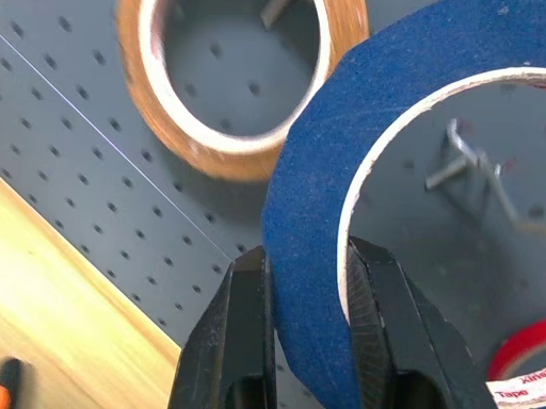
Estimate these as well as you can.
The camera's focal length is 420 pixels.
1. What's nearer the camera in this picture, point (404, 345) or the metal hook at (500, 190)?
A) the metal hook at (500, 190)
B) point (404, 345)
B
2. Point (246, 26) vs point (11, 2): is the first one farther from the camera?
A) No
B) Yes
A
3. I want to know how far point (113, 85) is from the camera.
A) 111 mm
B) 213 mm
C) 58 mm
B
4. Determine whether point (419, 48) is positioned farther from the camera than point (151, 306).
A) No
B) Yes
A
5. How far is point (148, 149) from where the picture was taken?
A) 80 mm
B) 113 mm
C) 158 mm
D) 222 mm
D
